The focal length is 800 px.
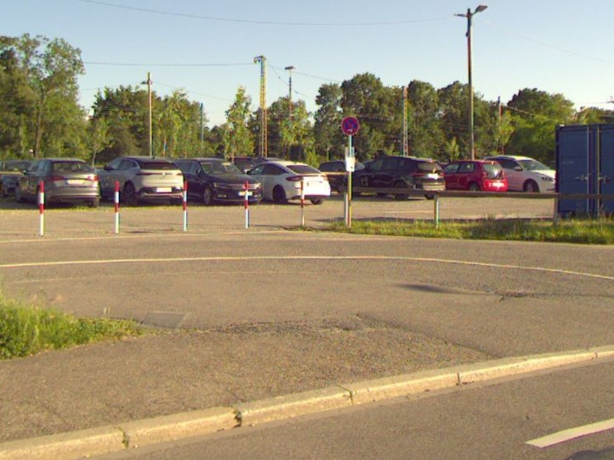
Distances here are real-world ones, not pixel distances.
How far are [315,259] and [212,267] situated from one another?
5.72 ft

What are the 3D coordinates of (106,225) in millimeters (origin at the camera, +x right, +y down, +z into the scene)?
(-4179, -96, 16350)

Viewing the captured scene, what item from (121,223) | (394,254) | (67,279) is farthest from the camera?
(121,223)

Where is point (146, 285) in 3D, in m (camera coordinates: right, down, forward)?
(-1.95, 0.64, 9.66)

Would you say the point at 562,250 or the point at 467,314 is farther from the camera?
the point at 562,250

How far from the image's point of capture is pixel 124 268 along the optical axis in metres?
10.9

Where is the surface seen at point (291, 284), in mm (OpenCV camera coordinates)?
(-211, 658, 10229)

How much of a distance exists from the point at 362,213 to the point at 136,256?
1034 cm

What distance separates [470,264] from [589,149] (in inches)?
349

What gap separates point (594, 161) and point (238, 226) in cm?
901

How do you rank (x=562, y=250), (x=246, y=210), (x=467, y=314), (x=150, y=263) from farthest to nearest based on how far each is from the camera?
(x=246, y=210), (x=562, y=250), (x=150, y=263), (x=467, y=314)

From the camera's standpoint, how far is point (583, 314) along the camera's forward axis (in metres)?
9.09

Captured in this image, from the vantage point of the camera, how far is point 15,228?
15.1m

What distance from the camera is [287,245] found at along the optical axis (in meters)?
13.9

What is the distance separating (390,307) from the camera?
8917 millimetres

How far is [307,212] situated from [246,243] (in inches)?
275

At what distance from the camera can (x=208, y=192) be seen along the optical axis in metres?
25.1

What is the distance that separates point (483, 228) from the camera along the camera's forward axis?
17584mm

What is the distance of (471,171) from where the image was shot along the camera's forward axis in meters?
33.2

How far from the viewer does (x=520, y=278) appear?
1148 centimetres

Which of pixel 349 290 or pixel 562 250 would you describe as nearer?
pixel 349 290

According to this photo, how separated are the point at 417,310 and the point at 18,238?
25.8 ft

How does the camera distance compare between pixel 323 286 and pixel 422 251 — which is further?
pixel 422 251
